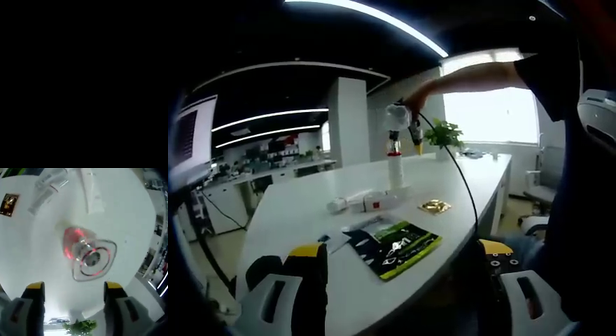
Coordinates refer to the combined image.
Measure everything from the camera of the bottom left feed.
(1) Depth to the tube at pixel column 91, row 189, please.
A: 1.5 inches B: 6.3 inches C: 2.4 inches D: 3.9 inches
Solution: B: 6.3 inches
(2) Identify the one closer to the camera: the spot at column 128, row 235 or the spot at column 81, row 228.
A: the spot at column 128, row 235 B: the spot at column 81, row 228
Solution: B: the spot at column 81, row 228
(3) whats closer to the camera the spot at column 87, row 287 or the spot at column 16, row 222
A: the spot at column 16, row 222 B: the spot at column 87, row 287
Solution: A: the spot at column 16, row 222
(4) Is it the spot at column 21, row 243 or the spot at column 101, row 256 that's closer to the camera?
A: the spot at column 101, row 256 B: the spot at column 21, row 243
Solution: B: the spot at column 21, row 243
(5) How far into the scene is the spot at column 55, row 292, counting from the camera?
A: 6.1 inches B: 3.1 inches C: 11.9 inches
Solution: C: 11.9 inches
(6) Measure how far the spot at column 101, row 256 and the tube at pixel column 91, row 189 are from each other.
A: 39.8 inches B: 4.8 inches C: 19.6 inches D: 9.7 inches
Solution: D: 9.7 inches
